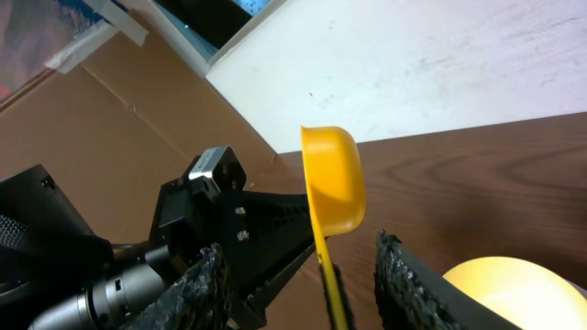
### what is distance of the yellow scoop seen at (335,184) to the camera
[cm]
about 14.9 cm

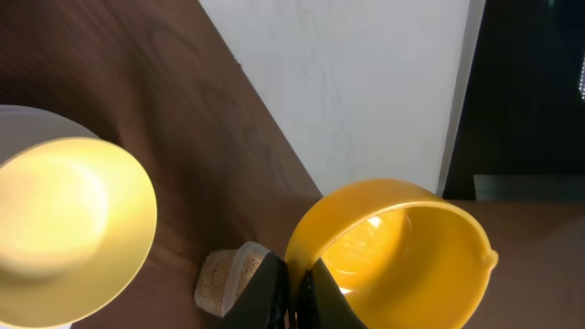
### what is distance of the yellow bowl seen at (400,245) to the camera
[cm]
about 13.4 cm

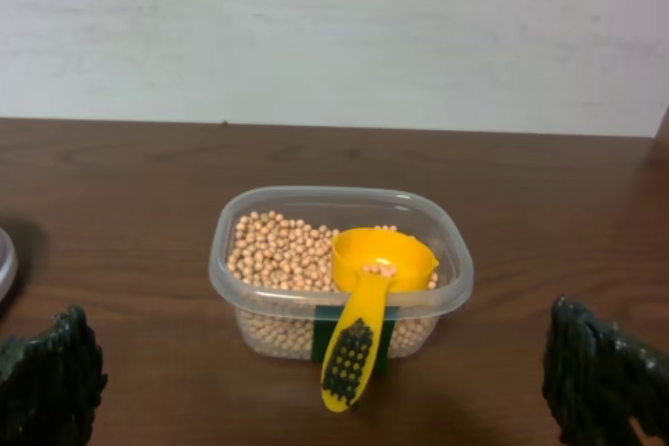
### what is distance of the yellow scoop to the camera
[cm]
about 30.6 cm

